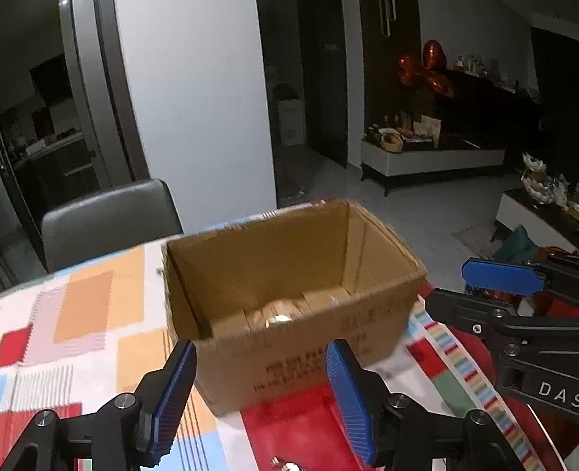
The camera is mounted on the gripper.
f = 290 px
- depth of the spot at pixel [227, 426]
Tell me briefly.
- Depth: 0.27 meters.
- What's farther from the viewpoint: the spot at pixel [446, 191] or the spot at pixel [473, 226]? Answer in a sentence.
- It's the spot at pixel [446, 191].
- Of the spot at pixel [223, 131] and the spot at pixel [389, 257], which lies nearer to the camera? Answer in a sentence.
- The spot at pixel [389, 257] is closer.
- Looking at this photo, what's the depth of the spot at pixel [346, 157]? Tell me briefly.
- Close to 2.86 meters.
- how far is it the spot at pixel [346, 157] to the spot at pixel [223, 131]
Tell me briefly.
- About 1.86 meters, straight-line.
